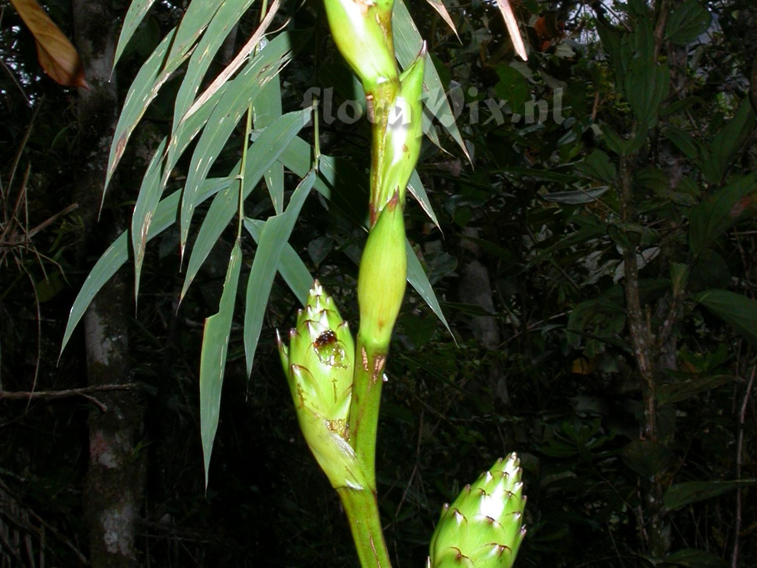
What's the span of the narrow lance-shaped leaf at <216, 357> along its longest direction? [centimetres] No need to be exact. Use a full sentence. Along its longest axis, the narrow lance-shaped leaf at <216, 357> measures 12 centimeters.
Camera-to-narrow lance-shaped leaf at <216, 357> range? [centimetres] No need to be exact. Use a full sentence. From where the picture was taken, the narrow lance-shaped leaf at <216, 357> is about 61 centimeters away.
